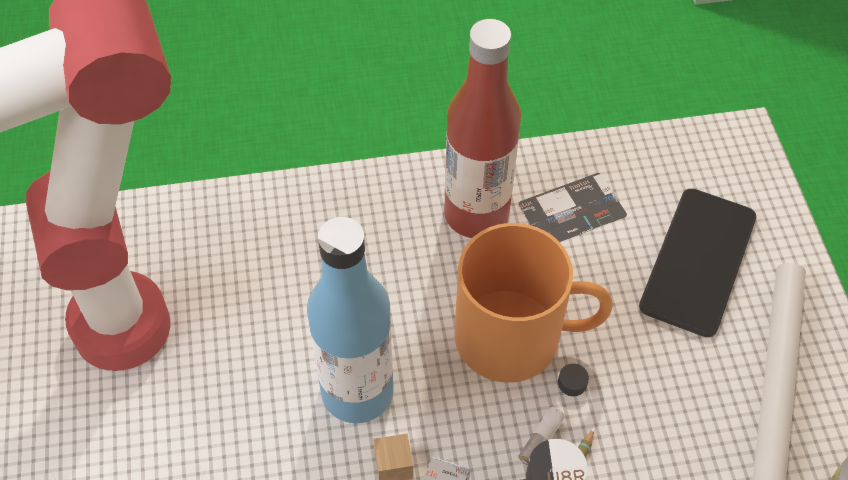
What's the depth of the cube at (x=393, y=457) in this frame (millimetres)? Tell me briefly.
Answer:
It's roughly 859 millimeters from the lens.
Compute the depth of the point at (x=337, y=414) in camera coordinates. Measure in millimetres. Tell me briefly.
Answer:
Around 898 millimeters.
How far off is the battery at (x=542, y=432) from whoever took this picture (millimetres)? Tell me briefly.
Answer:
Maybe 884 millimeters.
Need depth of the card at (x=573, y=208) from the camera. Measure in millimetres. Tell me briefly.
Answer:
That's 1019 millimeters.
depth from camera for the phone at (x=698, y=262)
Measure in millimetres. Tell me briefly.
Answer:
Roughly 979 millimeters.
Which is closer to the camera if you compare the point at (x=374, y=136) and the point at (x=73, y=187)? Tell me briefly.
Answer:
The point at (x=73, y=187), I think.
distance from camera to the point at (x=152, y=299) (millimetres)? Tell me briefly.
Answer:
About 925 millimeters.
I need the actual distance from the point at (x=171, y=411) to the cube at (x=393, y=457), not the on-screen one. Measure in millimetres. Tell me briefly.
Answer:
They're about 191 millimeters apart.
